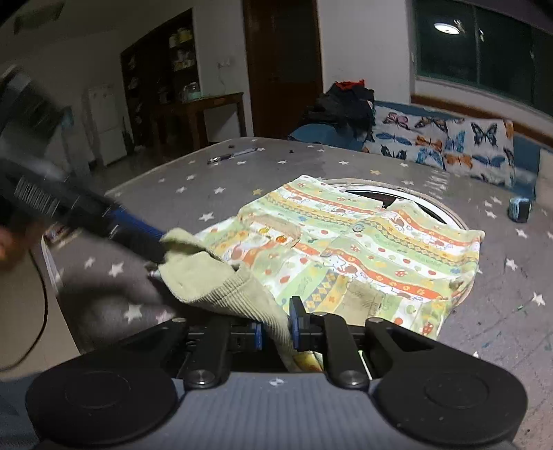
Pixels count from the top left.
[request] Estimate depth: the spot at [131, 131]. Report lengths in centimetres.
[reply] 396.4 centimetres
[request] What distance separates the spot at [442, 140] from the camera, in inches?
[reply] 56.3 inches
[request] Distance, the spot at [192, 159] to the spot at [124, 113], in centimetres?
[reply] 455.1 centimetres
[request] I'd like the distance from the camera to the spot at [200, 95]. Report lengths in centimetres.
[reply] 268.2 centimetres
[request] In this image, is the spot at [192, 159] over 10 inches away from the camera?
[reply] Yes
